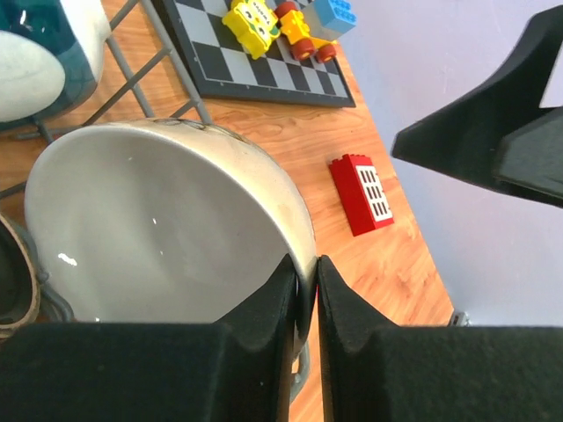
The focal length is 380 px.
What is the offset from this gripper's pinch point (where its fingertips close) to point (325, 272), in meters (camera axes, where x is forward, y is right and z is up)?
(-0.030, 0.004, 0.001)

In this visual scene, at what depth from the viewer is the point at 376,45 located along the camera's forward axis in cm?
67.9

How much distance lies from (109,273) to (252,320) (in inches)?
4.67

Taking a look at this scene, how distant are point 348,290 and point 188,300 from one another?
0.105m

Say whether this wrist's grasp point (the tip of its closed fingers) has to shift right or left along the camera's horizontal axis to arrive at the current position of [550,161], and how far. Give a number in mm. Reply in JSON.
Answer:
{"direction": "right", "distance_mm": 69}

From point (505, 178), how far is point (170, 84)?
0.916 feet

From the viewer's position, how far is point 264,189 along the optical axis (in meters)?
0.124

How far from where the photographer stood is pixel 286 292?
0.102 metres

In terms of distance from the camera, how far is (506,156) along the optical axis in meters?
0.106

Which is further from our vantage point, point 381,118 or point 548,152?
point 381,118

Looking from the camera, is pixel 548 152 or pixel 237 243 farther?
pixel 237 243

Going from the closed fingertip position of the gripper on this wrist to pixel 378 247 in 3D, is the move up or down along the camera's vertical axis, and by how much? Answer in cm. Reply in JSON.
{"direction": "down", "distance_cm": 3.0}

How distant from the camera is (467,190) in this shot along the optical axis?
64.5 centimetres

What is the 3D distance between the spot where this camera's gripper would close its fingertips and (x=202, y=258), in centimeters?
5.8

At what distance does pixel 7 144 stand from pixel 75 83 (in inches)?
3.06

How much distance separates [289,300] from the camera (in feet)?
0.331

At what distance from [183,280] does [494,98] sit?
17.8 centimetres

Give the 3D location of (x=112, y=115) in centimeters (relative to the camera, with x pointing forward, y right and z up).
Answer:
(26.8, -11.5, 6.5)

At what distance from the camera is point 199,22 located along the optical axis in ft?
1.126

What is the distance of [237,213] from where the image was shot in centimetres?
16.7

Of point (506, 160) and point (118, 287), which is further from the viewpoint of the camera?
point (118, 287)

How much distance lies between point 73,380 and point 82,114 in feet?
0.837

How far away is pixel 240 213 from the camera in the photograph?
0.546 feet

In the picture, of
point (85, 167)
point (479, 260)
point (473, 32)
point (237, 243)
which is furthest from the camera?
point (479, 260)

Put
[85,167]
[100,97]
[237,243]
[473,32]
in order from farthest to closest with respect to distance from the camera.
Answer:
[473,32] → [100,97] → [237,243] → [85,167]

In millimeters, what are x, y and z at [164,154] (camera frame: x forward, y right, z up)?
(153, -46, 22)

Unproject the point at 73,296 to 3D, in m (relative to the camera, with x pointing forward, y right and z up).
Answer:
(0.169, -0.089, -0.037)
